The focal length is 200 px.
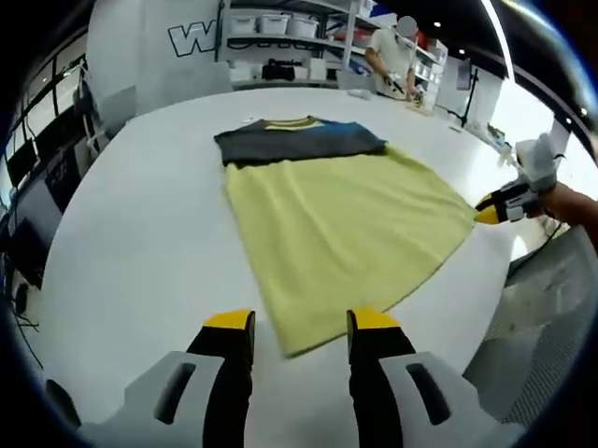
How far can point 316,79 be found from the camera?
1933mm

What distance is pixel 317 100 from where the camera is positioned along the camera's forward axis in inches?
26.39

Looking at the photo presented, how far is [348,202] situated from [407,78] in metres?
1.70

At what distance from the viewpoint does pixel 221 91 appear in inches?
39.79

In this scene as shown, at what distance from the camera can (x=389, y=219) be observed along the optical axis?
214 millimetres

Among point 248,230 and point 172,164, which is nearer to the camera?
point 248,230

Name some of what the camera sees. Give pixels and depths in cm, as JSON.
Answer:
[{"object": "pale yellow cloth garment", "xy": [346, 233], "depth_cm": 19.3}, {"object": "plain white round table", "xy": [140, 243], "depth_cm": 15.9}]

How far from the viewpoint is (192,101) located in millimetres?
682

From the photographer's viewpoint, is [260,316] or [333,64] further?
[333,64]

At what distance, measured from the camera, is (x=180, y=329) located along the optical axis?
0.11m

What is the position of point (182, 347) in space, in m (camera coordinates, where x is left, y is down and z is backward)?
(0.088, 0.090, -0.103)

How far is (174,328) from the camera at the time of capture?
0.368 ft

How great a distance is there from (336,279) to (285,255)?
0.157 feet

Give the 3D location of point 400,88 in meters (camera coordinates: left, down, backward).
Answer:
(-0.735, -1.031, -1.114)

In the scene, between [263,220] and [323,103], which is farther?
[323,103]

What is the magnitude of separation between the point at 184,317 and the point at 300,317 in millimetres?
90

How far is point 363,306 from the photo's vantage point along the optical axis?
14.1 centimetres

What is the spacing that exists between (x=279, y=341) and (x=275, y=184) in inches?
6.89
